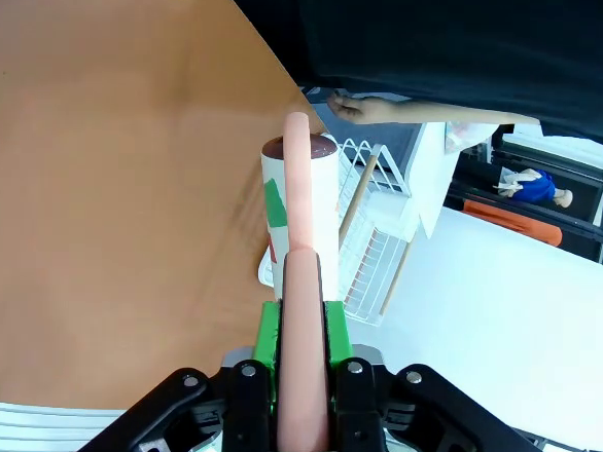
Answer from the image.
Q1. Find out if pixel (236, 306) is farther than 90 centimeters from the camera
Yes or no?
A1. no

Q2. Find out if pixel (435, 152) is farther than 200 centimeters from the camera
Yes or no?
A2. no

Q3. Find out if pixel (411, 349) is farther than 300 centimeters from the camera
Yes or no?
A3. no

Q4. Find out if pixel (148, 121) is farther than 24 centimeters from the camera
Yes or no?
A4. yes

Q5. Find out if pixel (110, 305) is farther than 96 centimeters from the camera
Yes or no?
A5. no

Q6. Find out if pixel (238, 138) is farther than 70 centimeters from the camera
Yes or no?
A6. no

